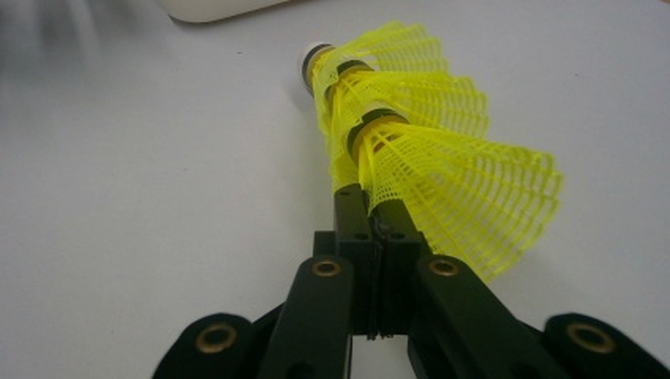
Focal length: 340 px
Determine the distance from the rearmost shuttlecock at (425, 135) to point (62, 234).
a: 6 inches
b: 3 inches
a
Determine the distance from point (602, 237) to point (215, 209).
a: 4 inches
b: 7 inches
b
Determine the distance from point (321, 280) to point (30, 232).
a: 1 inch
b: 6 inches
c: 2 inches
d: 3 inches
b
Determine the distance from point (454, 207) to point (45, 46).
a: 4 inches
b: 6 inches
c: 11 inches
c
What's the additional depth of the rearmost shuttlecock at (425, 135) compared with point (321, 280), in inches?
2 inches
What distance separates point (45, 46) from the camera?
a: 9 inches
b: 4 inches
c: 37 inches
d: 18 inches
a
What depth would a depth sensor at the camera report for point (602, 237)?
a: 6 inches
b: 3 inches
a
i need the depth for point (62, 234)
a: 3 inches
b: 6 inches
b
